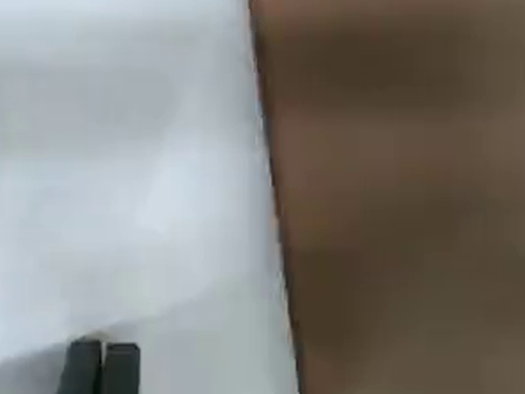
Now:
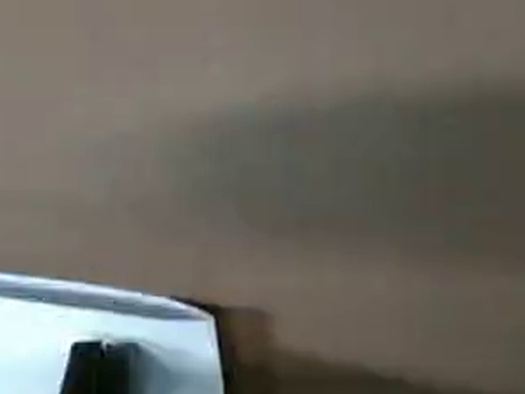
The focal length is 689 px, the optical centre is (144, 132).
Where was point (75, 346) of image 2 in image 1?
on the gripper
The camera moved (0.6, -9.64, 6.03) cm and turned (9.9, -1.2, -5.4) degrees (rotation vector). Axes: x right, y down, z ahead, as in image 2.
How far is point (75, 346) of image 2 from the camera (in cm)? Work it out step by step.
Same point in image 1: it moves with the camera, so can't triangulate
Estimated depth: about 14.8 cm
